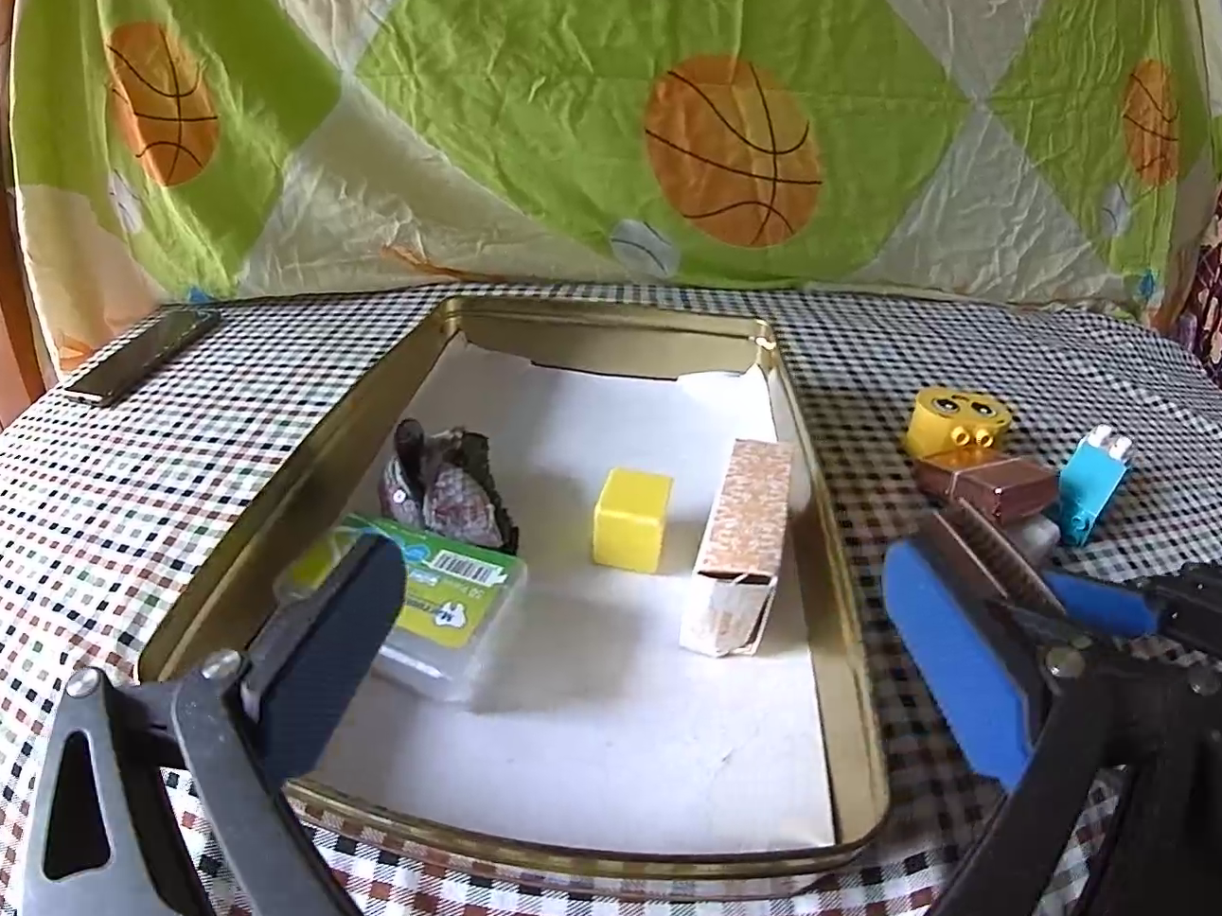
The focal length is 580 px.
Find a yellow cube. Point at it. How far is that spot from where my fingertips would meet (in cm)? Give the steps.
Where the fingertips would meet: pixel (641, 525), depth ≈ 13.1 cm
Yellow cube: pixel (631, 519), depth ≈ 20.5 cm
Ahead = object depth − fingertip depth = 20.5 − 13.1 = 7.4 cm
Right of the fingertips ≈ -0.3 cm
Down from the fingertips ≈ 1.7 cm
Total distance = √(ahead² + right² + down²) = √(7.4² + (-0.3)² + 1.7²) = 7.6 cm
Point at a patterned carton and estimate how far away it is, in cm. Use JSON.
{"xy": [740, 547], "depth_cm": 17.1}
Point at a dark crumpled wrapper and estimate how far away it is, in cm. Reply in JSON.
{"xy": [447, 481], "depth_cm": 20.8}
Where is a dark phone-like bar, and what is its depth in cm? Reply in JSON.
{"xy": [144, 358], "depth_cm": 34.0}
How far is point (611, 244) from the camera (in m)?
0.489
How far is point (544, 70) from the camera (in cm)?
39.4
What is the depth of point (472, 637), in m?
0.152
